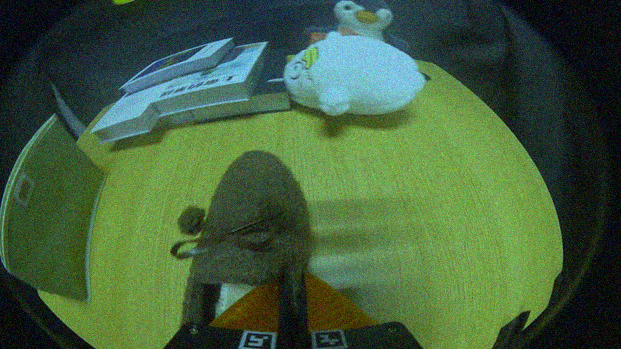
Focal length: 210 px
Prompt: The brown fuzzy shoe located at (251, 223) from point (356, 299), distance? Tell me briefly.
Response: Straight line: 11.1 centimeters.

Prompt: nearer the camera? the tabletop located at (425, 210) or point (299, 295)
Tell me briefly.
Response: That's point (299, 295).

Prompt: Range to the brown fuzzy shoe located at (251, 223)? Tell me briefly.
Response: Roughly 13.7 centimeters.

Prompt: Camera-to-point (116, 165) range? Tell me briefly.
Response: It's roughly 25.8 centimeters from the lens.

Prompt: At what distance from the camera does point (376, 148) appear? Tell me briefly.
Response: Its depth is about 25.0 centimeters.

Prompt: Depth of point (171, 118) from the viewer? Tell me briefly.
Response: 28.3 centimeters.

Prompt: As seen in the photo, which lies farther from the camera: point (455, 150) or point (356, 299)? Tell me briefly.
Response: Point (455, 150), I'd say.

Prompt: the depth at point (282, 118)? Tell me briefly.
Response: Approximately 29.1 centimeters.

